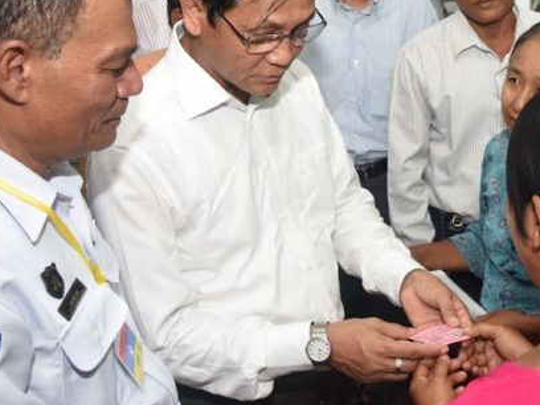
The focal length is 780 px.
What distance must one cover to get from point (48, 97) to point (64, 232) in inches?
8.1

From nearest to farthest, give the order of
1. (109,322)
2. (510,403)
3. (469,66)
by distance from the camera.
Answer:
(510,403) → (109,322) → (469,66)

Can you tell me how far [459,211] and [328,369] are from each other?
1.08 metres

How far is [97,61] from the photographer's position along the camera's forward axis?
110cm

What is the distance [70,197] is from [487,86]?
158 cm

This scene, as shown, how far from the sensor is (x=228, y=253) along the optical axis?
155 cm

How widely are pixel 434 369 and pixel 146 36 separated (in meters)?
2.06

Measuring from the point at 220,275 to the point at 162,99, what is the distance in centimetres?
36

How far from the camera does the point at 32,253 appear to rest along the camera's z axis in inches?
42.7

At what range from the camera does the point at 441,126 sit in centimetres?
251

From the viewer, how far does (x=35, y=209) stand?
1.11 meters

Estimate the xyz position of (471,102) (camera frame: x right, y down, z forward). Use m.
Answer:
(0.65, -0.32, 2.44)

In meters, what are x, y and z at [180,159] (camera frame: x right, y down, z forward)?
(-0.16, -0.08, 1.50)

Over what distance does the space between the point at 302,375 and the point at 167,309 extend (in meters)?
0.37

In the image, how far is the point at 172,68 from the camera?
1.57 meters

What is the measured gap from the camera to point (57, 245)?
1148 millimetres

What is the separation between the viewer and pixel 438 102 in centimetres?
247

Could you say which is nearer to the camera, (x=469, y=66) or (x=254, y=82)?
(x=254, y=82)

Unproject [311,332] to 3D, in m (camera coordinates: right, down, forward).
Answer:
(0.08, 0.25, 1.50)

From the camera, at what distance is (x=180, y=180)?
1.50 metres

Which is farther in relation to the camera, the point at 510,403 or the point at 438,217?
the point at 438,217

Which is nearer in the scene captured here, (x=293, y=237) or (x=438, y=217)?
(x=293, y=237)

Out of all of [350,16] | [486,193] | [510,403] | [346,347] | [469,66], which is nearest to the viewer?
[510,403]
